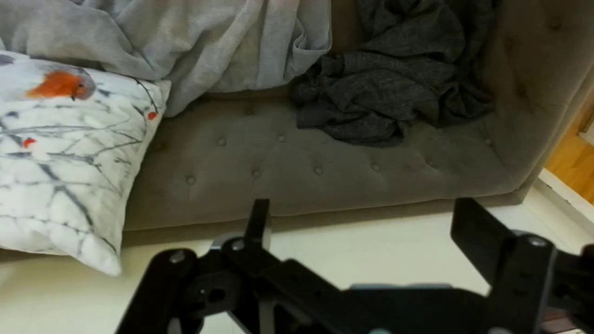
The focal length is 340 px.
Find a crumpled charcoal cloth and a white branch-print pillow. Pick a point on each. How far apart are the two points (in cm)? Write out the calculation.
Crumpled charcoal cloth: pixel (394, 88), depth ≈ 88.3 cm
White branch-print pillow: pixel (69, 171), depth ≈ 60.9 cm
Difference across the image ≈ 69.2 cm
Depth difference = 88.3 - 60.9 = 27.4 cm
Total distance = sqrt(difference across the image^2 + depth difference^2) = sqrt(69.2^2 + 27.4^2) = 74.4 cm
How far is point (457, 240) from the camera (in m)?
0.16
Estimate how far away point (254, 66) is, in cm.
87.3
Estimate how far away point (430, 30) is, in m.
0.83
